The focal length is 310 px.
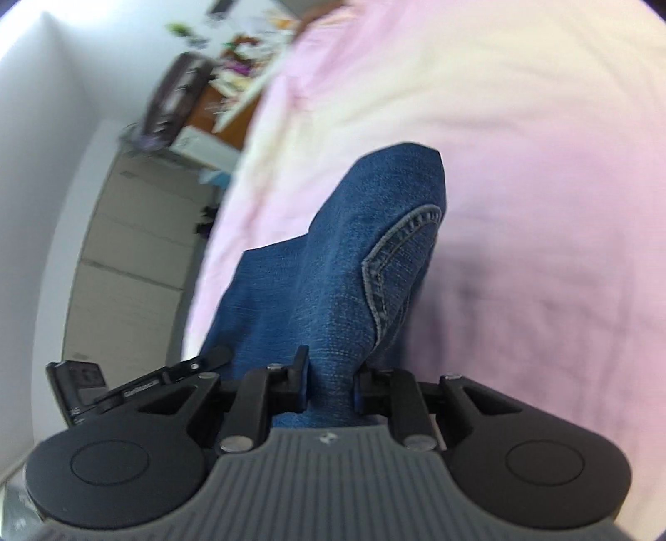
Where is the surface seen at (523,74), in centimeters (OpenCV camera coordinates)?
(19.3, -21.2, 22.0)

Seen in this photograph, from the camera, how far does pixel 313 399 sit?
110mm

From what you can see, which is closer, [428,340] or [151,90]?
[428,340]

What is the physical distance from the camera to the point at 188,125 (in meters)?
1.253

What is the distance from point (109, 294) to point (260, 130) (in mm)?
2343

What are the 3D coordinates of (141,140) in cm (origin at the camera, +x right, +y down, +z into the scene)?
(-136.2, -98.9, 171.4)

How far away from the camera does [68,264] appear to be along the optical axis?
6.048 ft

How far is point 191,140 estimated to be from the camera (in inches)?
54.64

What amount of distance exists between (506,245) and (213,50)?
1697mm

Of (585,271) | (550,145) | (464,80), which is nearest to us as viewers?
(585,271)

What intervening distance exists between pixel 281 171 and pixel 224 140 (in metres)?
1.065

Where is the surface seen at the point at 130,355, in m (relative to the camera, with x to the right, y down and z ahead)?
(-1.814, 0.653, 2.260)

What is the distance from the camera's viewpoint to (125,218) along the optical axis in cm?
214.2

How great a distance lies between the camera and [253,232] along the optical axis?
0.514 meters

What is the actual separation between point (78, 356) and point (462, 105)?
300.3cm

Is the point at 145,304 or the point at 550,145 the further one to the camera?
the point at 145,304

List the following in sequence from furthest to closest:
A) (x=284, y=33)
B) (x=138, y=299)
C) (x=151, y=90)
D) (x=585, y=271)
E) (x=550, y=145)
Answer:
(x=138, y=299) > (x=151, y=90) > (x=284, y=33) > (x=550, y=145) > (x=585, y=271)

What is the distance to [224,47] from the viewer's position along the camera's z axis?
3.777ft

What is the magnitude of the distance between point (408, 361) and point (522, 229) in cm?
14.3

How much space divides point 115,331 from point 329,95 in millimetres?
2632

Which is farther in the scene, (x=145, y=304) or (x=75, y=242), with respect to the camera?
(x=145, y=304)

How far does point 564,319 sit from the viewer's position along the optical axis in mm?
169

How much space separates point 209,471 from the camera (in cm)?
4.8
